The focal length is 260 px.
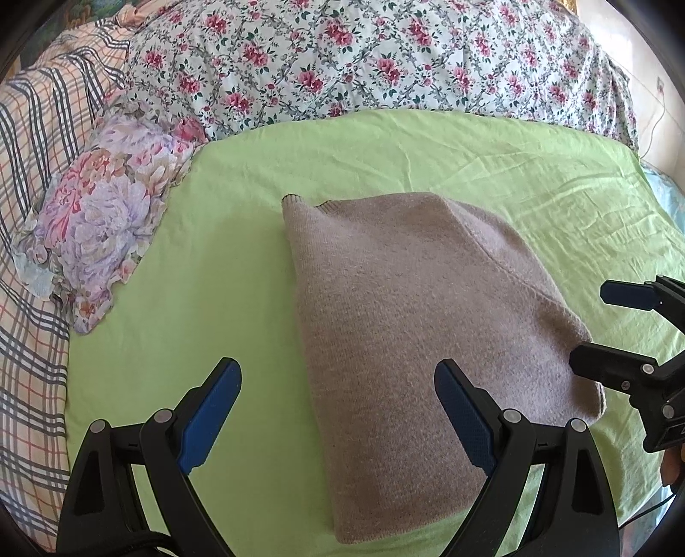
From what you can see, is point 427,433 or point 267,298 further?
point 267,298

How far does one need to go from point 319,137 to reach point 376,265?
318 mm

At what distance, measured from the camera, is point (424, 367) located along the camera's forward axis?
0.512ft

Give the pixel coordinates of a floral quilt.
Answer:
(385,56)

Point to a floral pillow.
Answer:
(99,227)

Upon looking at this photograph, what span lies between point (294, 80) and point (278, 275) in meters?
0.36

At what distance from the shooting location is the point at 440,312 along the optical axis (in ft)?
0.59

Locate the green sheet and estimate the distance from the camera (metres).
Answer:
(514, 180), 0.344 metres

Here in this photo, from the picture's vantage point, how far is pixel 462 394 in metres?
0.09

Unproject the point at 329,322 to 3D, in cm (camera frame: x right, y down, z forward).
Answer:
(-0.6, 2.3, 17.9)

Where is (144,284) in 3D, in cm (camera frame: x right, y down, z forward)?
(-27.9, -0.6, 30.9)

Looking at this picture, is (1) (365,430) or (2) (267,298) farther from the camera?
(2) (267,298)

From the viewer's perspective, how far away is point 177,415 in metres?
0.07

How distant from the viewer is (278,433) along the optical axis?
18.8cm

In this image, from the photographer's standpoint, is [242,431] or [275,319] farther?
[275,319]

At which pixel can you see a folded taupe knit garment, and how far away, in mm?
(420, 334), 168 mm

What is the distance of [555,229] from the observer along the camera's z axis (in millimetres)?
287

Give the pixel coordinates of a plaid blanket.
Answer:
(30, 180)

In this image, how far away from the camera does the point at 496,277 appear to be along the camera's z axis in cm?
20.0

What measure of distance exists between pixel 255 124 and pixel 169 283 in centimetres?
35.7

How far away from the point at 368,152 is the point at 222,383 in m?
0.40

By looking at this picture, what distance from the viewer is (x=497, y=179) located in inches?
13.75
